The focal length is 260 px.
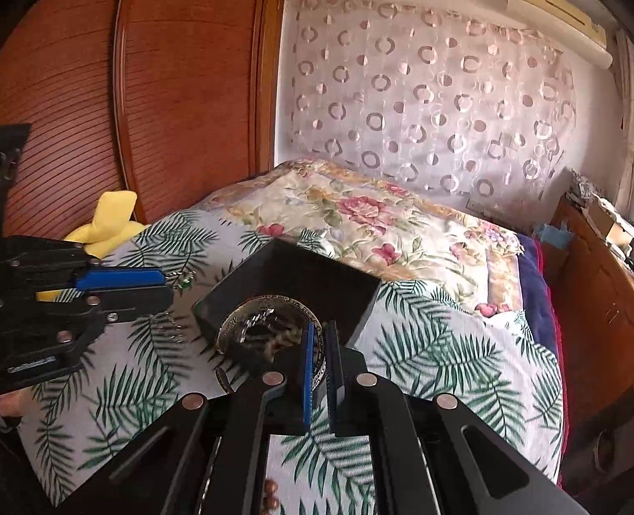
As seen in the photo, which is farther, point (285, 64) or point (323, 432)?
point (285, 64)

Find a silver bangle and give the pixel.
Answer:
(254, 317)

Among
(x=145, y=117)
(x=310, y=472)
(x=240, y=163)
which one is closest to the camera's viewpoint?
(x=310, y=472)

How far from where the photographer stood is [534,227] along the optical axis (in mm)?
1360

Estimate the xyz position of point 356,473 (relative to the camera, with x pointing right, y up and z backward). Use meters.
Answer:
(0.031, -0.167, -0.145)

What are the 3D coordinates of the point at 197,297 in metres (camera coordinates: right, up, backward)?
(-0.141, -0.046, -0.278)

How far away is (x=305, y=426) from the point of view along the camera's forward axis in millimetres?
65

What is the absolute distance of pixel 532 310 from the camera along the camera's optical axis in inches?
25.60

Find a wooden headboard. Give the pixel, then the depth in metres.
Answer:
[174, 109], 0.743 metres

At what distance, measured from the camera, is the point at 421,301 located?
0.296 metres

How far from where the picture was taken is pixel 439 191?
1.804 m

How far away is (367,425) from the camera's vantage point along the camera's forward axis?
0.065 metres

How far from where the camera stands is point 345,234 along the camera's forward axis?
90.4cm

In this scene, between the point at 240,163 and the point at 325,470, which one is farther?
the point at 240,163

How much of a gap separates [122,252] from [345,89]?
1958 mm

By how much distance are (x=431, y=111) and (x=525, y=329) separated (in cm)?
158.2

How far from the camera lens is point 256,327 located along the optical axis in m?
0.228

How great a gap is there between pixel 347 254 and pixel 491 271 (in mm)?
569

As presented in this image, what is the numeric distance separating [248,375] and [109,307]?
146 mm
